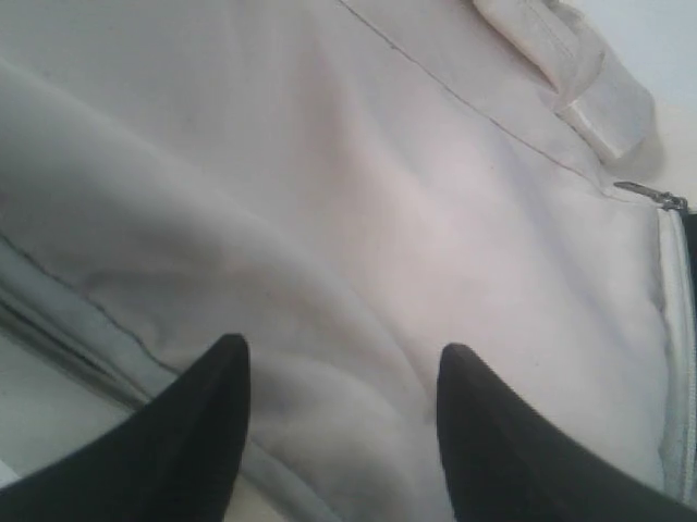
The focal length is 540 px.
### How far does the hand need to go straight ahead to be even with the top zip at pixel (669, 201)? Answer in centimetres. Just the number.
14.2

### Exercise: find the lateral displacement from the fingertips to the top zip at pixel (669, 201). Answer in centimetres. Just the number. Count left as positive.
-15.3

